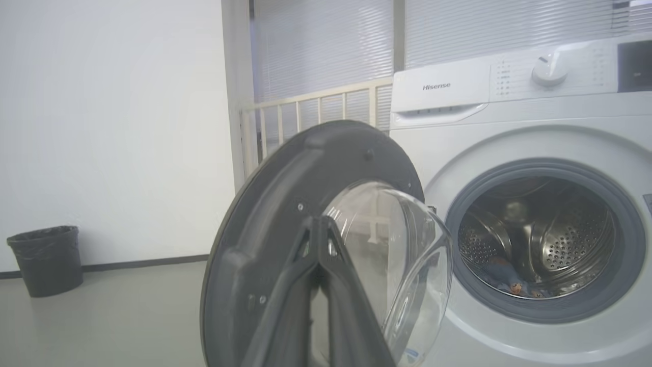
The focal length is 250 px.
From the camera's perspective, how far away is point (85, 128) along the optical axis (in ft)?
3.421

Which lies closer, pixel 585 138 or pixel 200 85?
pixel 585 138

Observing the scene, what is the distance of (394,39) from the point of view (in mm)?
1526

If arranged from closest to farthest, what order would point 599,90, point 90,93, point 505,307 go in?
point 599,90, point 505,307, point 90,93

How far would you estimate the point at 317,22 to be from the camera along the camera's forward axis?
5.483 feet

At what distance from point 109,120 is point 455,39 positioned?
1783mm

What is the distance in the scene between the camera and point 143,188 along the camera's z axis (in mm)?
1154

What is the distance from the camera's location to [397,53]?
1509 millimetres

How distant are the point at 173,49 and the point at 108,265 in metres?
1.074

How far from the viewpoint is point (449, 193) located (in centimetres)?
51.5

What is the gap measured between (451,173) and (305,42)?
1.600 m

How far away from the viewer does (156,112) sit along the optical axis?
3.716 feet

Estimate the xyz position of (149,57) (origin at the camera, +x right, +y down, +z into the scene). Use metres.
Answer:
(-0.803, -0.551, 1.092)

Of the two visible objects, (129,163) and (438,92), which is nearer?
(438,92)

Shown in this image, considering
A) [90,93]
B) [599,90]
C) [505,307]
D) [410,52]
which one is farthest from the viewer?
[410,52]

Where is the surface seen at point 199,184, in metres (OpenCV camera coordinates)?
(-0.638, 0.030, 1.242)

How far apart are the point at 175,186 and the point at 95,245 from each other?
1.453 ft

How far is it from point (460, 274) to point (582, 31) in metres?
1.259

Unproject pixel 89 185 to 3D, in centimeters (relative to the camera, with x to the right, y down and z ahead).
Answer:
(-106.6, 3.2, 107.3)

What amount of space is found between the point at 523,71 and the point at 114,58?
1.466m

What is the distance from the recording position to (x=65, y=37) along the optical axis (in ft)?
3.224

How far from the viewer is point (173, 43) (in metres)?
1.121

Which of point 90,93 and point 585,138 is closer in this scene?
point 585,138
